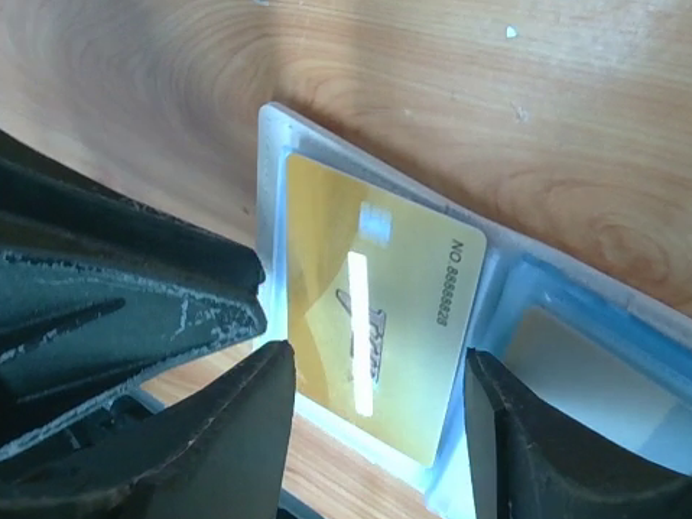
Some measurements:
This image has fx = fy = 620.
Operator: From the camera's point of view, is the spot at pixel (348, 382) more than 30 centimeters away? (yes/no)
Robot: no
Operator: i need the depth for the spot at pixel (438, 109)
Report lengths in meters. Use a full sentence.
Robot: The distance between the lens and the spot at pixel (438, 109) is 0.13 meters.
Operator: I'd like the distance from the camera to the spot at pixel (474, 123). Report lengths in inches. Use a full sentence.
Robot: Looking through the camera, the spot at pixel (474, 123) is about 5 inches away.
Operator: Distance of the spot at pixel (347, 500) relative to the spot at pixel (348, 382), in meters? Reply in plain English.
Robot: Straight-line distance, the spot at pixel (348, 382) to the spot at pixel (347, 500): 0.08 meters.
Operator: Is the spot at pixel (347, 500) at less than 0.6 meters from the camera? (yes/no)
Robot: yes
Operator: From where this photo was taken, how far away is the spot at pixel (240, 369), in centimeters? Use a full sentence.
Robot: Measured from the camera, the spot at pixel (240, 369) is 13 centimeters away.
